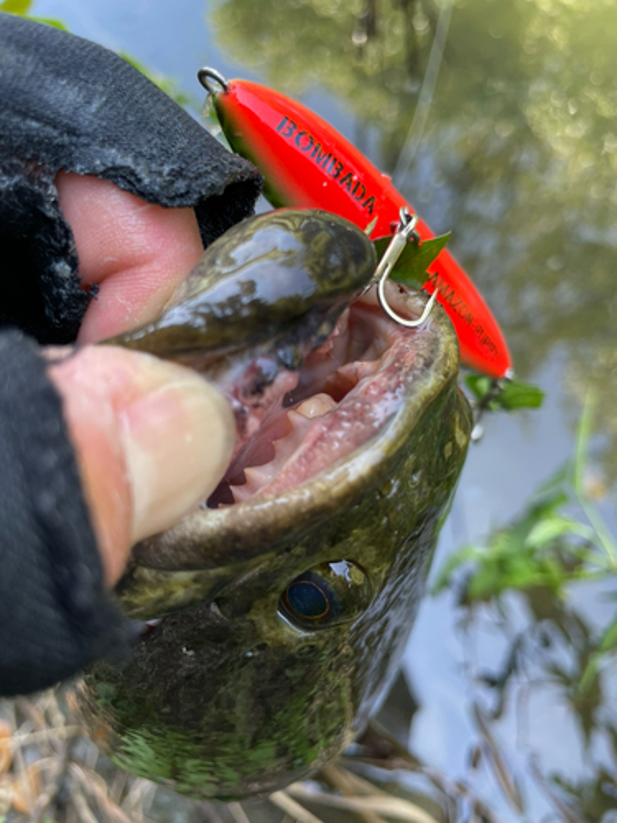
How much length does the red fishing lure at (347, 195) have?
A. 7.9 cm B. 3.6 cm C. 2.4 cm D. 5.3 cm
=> A.
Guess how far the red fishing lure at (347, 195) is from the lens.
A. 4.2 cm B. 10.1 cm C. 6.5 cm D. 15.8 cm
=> D.
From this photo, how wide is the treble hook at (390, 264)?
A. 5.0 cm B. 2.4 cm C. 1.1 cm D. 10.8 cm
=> C.
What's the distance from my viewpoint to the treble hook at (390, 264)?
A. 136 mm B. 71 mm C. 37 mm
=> A.
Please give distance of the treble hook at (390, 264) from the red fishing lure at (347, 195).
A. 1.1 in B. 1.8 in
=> A.
